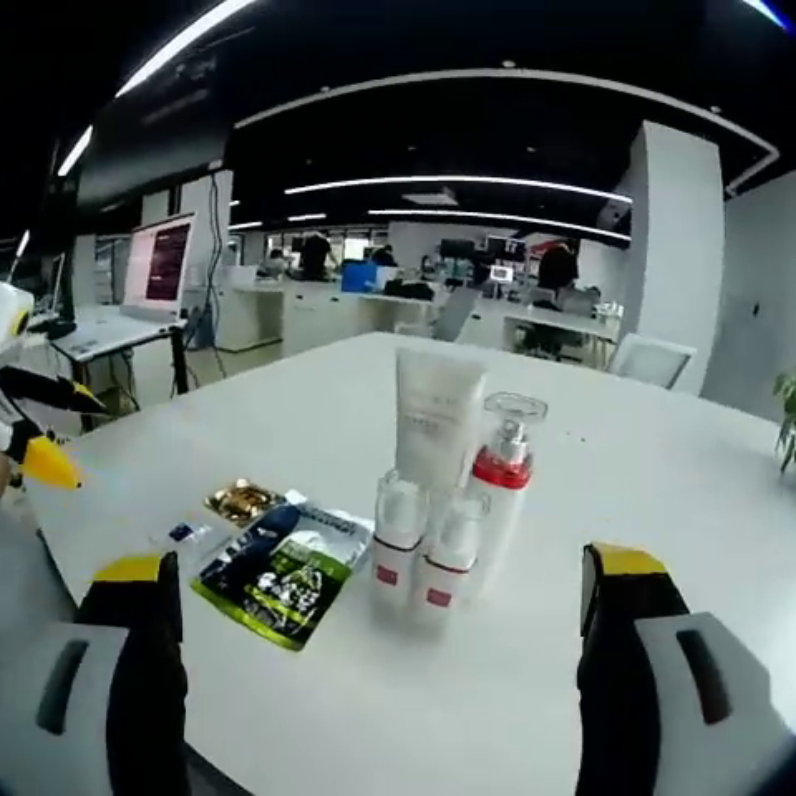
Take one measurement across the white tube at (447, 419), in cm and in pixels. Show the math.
Real span ≈ 5.4 cm
Edge pixels: (397, 419), (479, 420)
Span in the image = √((479 − 397)² + (420 − 419)²) = 82 px
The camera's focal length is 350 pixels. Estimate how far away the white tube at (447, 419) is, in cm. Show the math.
Depth = focal length × real span ÷ span in the image = 350 × 5.4 ÷ 82 = 23.0 cm
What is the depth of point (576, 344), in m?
2.980
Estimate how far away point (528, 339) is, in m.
3.280
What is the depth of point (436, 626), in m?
0.223
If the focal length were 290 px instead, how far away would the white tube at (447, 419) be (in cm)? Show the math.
Depth = focal length × real span ÷ span in the image = 290 × 5.4 ÷ 82 = 19.1 cm
